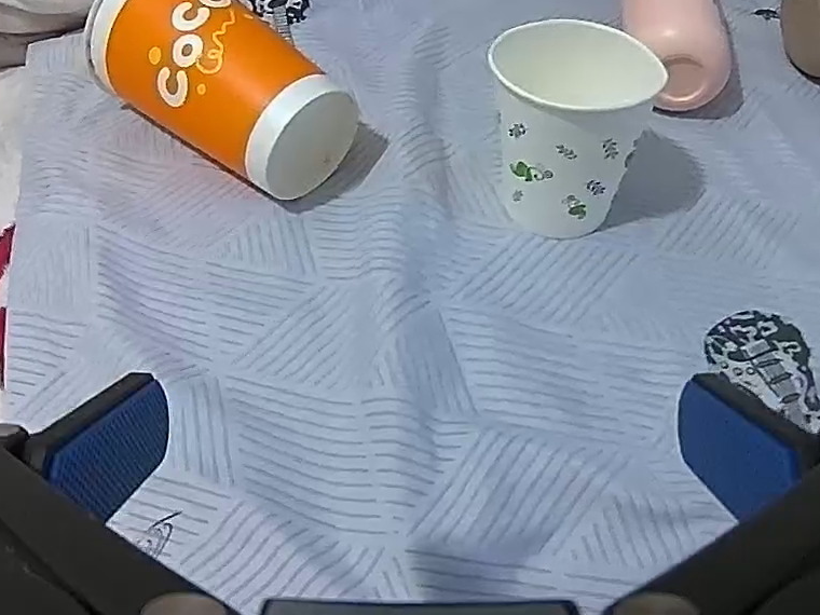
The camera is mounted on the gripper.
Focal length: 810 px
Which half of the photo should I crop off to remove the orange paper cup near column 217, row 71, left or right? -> left
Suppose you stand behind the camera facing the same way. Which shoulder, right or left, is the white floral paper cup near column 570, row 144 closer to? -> right
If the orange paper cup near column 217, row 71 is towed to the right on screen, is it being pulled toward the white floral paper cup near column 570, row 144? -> yes
